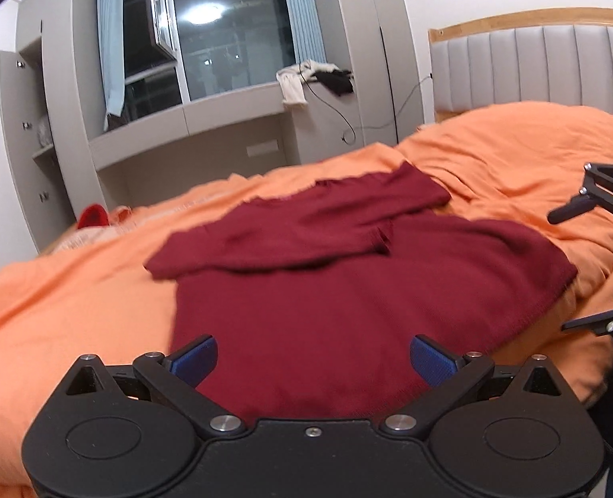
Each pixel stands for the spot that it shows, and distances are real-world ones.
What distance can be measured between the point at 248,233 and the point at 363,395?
298 millimetres

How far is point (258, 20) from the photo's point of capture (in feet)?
6.96

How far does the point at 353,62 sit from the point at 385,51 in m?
0.28

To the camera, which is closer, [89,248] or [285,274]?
[285,274]

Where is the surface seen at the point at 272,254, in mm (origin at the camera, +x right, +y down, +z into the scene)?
(-39, 7, 343)

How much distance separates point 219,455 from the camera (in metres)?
0.05

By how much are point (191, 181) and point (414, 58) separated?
78.19 inches

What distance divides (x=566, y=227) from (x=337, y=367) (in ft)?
1.26

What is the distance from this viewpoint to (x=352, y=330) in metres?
0.21

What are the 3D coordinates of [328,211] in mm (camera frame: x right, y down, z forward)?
(33, -57, 454)

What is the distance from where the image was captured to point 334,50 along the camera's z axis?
6.220 feet

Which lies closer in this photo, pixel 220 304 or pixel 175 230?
pixel 220 304

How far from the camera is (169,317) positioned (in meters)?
0.27

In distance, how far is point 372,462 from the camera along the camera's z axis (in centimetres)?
4.8

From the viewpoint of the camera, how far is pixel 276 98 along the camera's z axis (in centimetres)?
173.3

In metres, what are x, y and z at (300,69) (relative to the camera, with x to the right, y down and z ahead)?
(-0.051, -1.246, 1.809)

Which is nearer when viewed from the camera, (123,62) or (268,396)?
(268,396)

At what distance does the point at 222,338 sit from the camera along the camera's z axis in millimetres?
222

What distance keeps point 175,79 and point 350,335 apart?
105.18 inches

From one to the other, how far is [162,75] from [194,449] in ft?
9.12

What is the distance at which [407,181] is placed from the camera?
0.53 metres

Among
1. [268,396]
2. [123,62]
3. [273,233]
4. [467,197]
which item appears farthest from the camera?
[123,62]

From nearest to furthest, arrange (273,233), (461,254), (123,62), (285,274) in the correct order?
(461,254) → (285,274) → (273,233) → (123,62)
